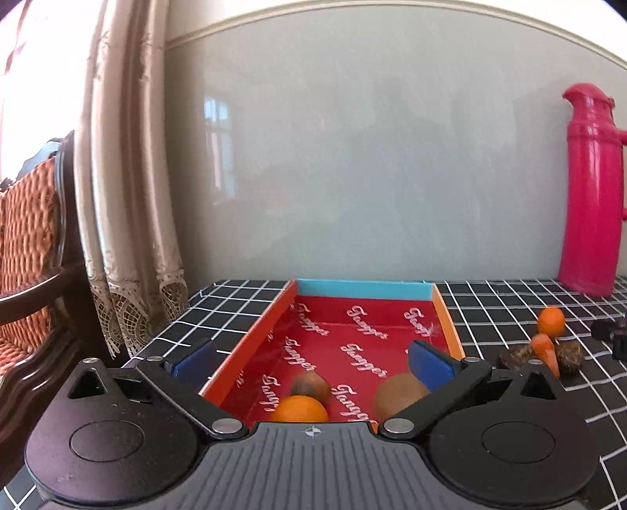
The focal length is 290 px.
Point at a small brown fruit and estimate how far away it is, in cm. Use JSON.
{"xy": [310, 387], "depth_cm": 21.5}
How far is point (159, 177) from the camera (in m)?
0.491
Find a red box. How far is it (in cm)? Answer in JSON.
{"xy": [363, 290], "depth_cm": 34.8}
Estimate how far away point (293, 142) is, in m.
0.505
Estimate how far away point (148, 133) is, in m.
0.454
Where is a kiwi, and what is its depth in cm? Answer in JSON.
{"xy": [396, 392], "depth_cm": 18.6}
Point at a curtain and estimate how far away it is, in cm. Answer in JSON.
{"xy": [129, 196], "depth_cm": 48.1}
